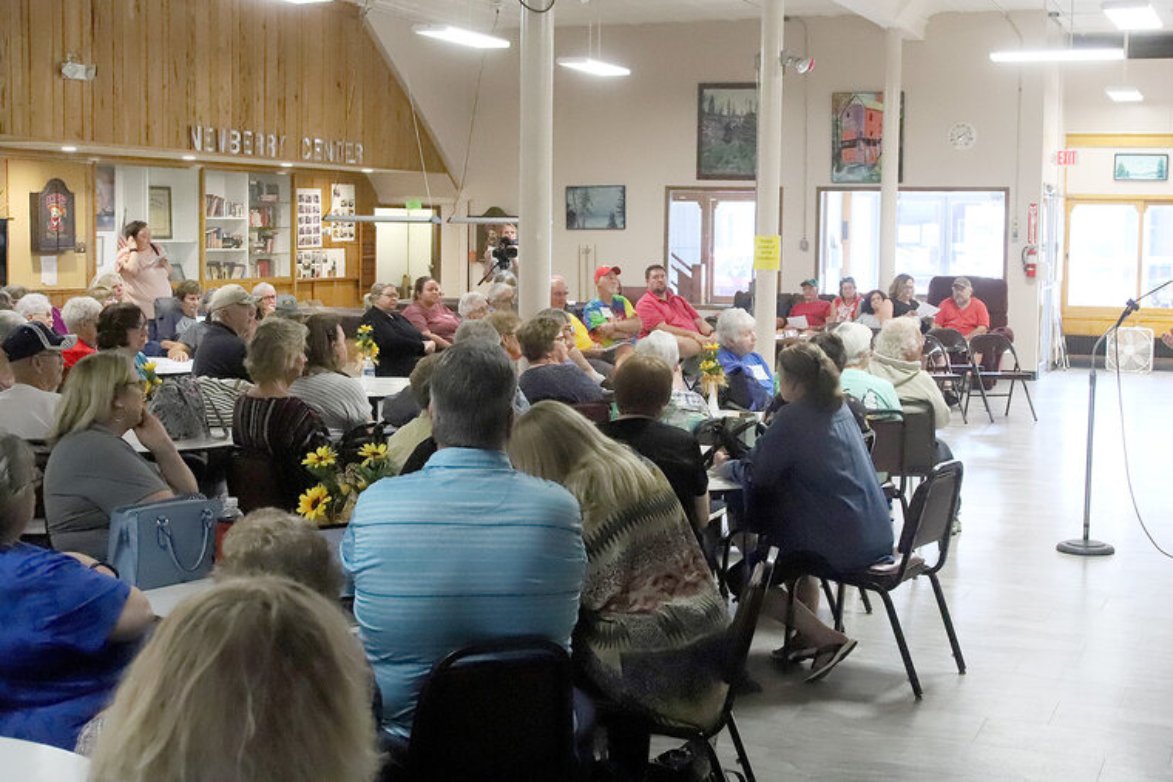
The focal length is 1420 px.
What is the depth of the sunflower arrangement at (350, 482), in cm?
405.9
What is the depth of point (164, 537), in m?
3.57
